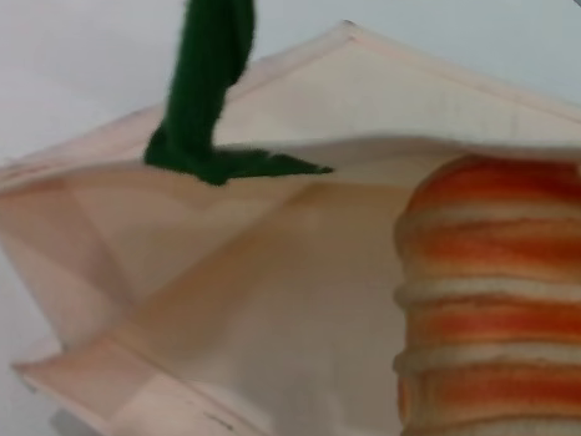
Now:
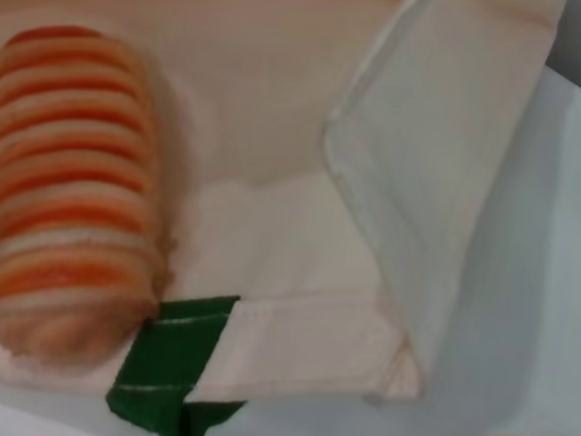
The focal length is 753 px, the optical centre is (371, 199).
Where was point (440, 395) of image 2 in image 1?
out of view
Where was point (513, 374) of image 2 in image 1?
out of view
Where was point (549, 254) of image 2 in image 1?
out of view
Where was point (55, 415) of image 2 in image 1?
out of view
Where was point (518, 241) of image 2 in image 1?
out of view
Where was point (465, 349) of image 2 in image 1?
out of view
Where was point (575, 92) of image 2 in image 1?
out of view
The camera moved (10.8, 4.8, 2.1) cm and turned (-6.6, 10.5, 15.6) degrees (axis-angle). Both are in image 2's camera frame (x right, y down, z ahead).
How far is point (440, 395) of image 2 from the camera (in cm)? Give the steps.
Same point in image 1: out of view, so can't triangulate
Depth ≈ 26.7 cm
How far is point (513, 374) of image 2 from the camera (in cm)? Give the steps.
Same point in image 1: out of view, so can't triangulate
Depth ≈ 27.2 cm
